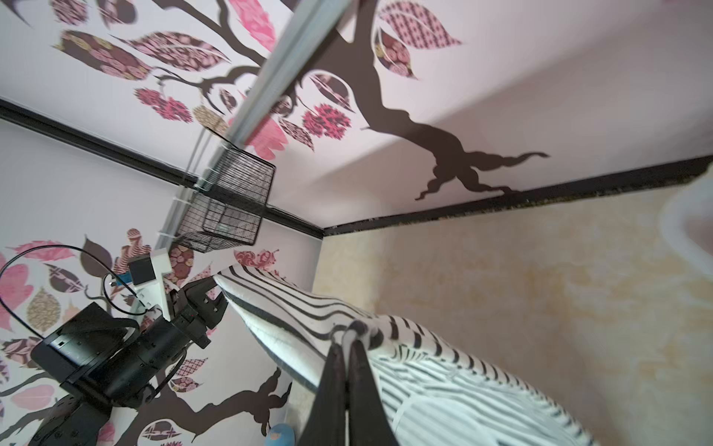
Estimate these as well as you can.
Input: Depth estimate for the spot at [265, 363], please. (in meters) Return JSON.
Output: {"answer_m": 0.781}
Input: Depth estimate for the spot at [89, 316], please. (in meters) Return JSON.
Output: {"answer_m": 0.325}
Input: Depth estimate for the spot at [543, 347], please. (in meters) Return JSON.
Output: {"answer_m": 0.342}
